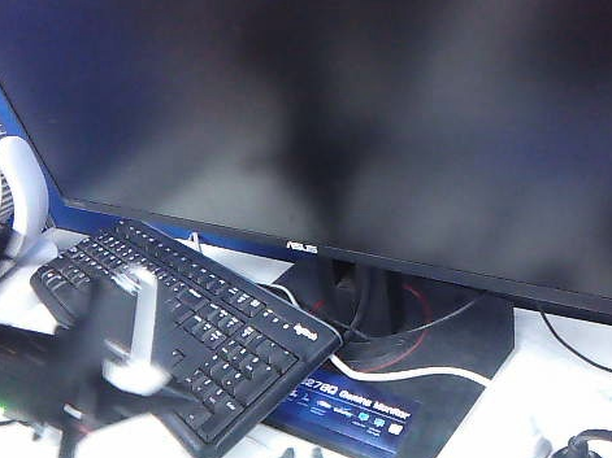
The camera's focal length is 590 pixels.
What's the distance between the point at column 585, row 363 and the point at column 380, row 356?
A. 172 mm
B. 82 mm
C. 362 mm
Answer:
A. 172 mm
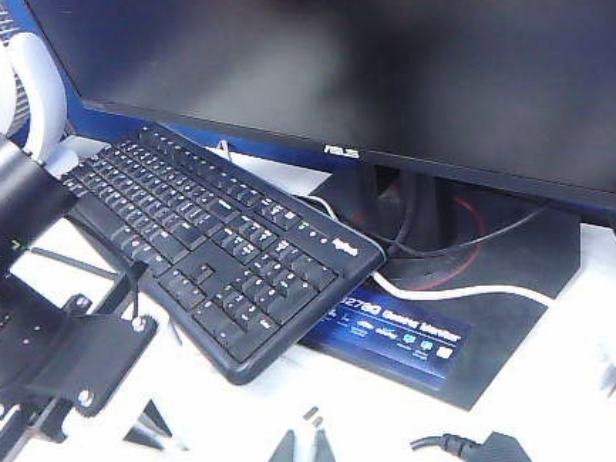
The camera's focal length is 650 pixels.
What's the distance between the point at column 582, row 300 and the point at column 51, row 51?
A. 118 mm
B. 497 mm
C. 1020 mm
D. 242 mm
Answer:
B. 497 mm
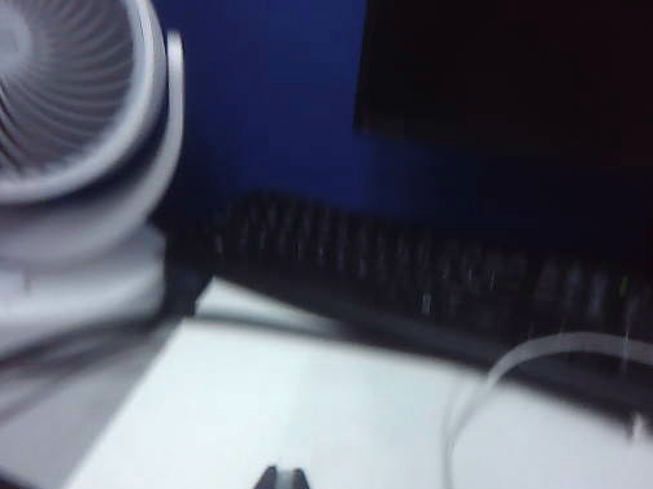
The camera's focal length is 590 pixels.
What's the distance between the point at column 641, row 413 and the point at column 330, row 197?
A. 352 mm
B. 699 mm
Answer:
A. 352 mm
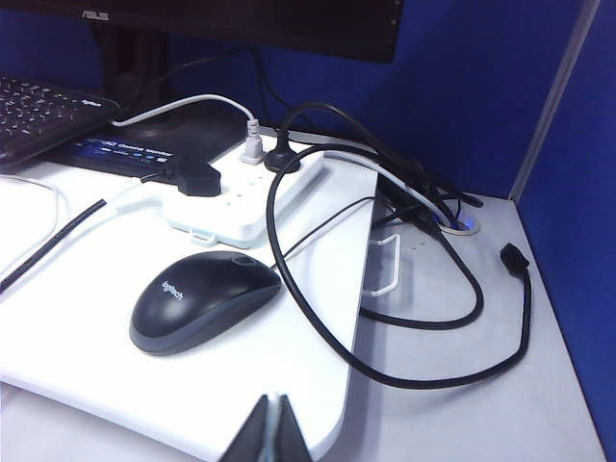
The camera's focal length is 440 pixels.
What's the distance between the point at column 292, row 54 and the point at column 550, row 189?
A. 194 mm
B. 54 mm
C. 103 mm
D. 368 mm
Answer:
D. 368 mm
